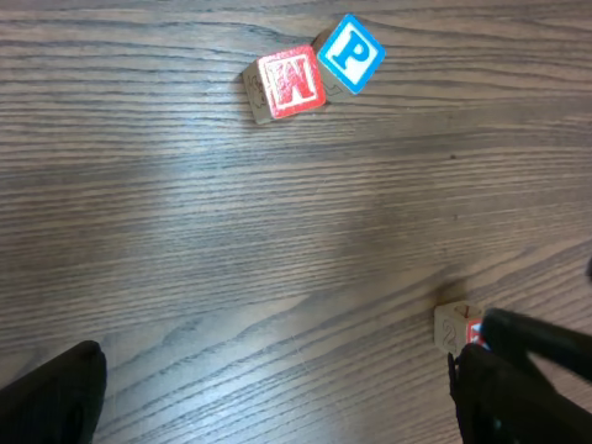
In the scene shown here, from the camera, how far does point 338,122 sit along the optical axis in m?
0.242

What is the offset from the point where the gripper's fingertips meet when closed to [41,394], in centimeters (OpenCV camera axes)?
(-3.9, -0.4, -2.8)

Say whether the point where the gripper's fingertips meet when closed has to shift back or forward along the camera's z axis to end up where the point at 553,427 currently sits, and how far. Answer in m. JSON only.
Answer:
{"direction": "back", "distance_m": 0.029}

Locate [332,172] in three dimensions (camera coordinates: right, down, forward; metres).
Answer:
(0.022, -0.030, 0.245)

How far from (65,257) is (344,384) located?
7.41 inches

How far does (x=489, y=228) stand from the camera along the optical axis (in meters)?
0.295

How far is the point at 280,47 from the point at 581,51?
0.236m

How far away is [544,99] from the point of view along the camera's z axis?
11.71 inches

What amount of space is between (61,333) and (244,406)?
114 mm

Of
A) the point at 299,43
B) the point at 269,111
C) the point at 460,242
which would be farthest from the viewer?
the point at 460,242

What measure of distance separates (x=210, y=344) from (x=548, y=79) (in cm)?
29.8

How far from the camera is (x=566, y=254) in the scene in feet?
1.073

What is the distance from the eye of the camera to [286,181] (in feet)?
0.771

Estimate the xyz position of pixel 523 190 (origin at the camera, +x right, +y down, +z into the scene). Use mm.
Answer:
(168, -23, 302)

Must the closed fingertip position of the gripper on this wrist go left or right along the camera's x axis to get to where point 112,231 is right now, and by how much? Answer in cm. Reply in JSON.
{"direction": "left", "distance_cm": 9.0}

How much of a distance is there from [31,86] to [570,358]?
0.241m

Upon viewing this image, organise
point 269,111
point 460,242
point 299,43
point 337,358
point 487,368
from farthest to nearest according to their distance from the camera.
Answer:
point 460,242
point 337,358
point 299,43
point 269,111
point 487,368

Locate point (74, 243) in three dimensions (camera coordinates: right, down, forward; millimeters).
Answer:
(-113, 11, 198)

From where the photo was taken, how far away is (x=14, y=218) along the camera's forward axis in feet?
0.614

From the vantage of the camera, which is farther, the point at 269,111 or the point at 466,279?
the point at 466,279

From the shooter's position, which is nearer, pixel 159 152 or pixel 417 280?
pixel 159 152

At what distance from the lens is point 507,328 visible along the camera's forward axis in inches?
5.74

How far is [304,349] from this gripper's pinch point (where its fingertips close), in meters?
0.166

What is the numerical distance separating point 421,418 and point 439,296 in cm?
9.2

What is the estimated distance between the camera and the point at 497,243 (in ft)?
0.983

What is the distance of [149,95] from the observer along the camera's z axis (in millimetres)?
202

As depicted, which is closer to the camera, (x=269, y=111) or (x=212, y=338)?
(x=269, y=111)
